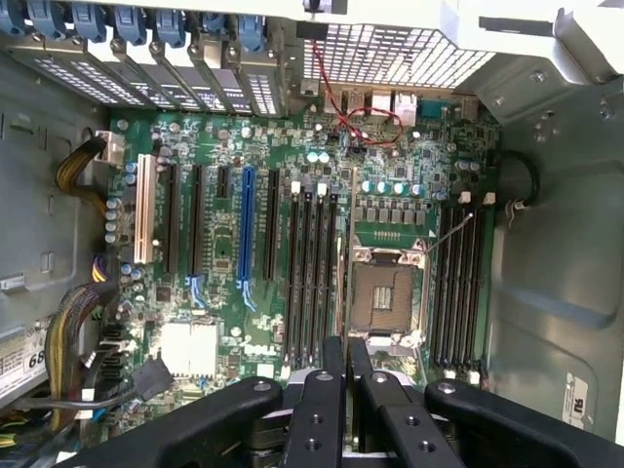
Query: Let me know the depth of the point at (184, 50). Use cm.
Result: 21 centimetres
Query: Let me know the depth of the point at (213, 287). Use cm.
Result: 32 centimetres
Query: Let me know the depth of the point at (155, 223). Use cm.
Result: 31 centimetres
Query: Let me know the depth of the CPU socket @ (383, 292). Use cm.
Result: 32 centimetres
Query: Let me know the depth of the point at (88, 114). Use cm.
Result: 29 centimetres
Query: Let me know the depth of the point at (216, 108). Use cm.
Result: 30 centimetres
